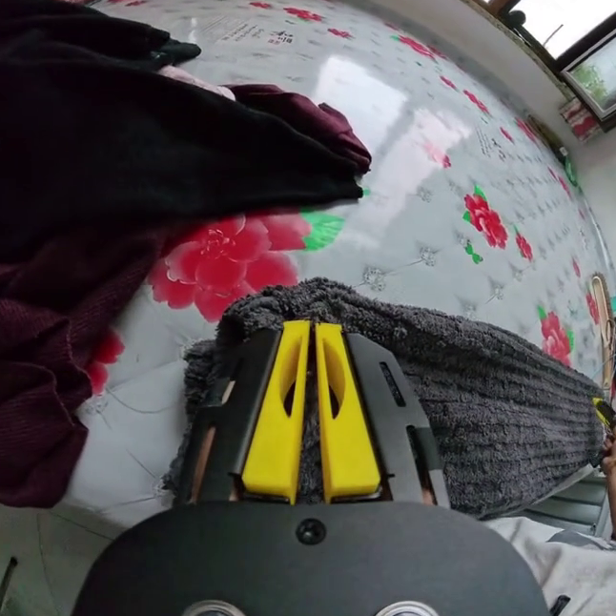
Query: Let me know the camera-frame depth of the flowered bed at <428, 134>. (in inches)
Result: 23.1 in
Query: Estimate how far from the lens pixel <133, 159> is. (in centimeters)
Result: 23.2 cm
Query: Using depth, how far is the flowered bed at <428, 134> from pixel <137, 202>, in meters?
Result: 0.695 m
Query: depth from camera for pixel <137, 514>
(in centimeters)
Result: 21.9 cm
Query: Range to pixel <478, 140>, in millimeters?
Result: 713 mm
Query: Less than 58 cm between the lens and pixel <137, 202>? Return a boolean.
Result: True
